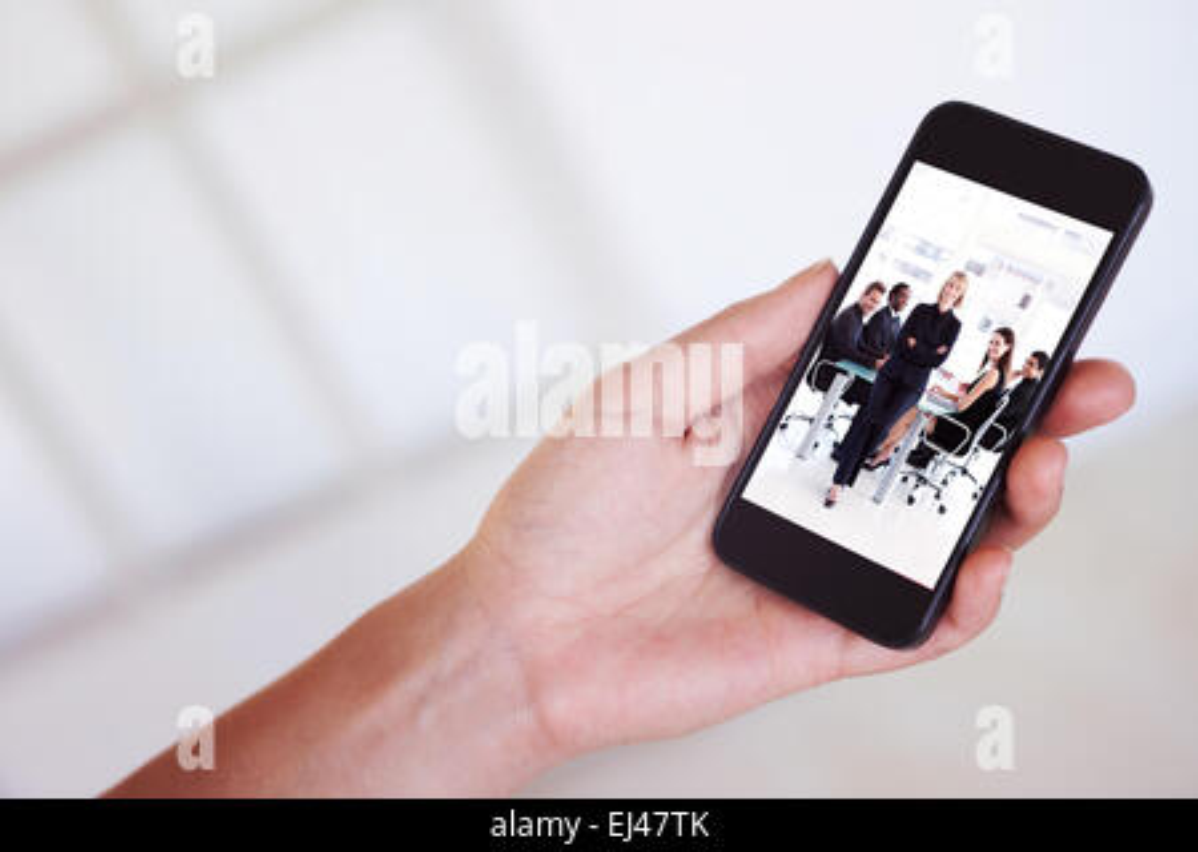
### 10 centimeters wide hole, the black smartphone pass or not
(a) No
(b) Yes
b

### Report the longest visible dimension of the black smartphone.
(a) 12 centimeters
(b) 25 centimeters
a

